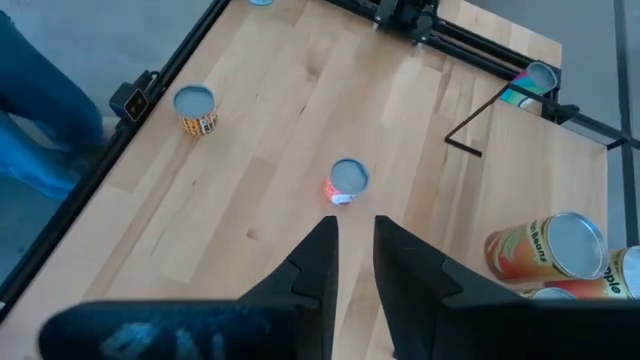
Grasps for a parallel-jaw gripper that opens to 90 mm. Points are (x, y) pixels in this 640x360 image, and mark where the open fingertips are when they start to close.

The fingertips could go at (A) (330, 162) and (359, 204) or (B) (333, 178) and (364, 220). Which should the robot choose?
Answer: A

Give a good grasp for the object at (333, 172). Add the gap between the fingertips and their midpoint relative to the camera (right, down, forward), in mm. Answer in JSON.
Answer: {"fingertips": [[324, 167], [365, 198]], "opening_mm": 86, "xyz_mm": [46, 8, 544]}

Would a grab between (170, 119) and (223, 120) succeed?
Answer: Yes

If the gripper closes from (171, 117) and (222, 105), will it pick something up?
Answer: Yes

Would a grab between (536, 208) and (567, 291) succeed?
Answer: Yes

